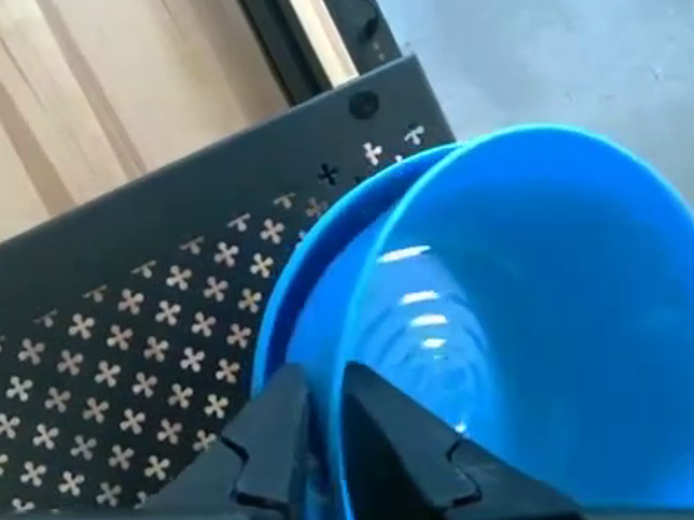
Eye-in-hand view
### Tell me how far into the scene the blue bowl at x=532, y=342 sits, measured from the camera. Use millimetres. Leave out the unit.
170

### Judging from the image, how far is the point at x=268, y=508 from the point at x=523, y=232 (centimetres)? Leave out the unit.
11.9

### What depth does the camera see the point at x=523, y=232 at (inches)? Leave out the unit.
6.2

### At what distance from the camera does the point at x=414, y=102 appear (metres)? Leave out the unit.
0.200

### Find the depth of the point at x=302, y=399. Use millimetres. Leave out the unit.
87

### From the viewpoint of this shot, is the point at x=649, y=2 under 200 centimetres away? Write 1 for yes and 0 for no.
1

